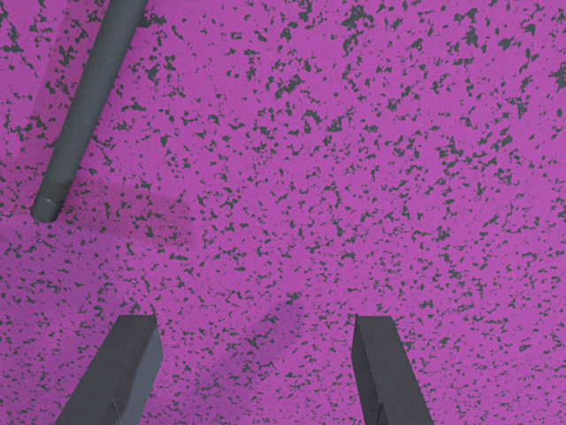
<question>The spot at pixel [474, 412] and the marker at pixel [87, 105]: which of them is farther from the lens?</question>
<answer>spot at pixel [474, 412]</answer>
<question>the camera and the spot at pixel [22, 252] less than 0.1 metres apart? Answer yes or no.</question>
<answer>No.</answer>
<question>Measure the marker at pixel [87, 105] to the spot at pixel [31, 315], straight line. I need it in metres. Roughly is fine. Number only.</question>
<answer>0.14</answer>
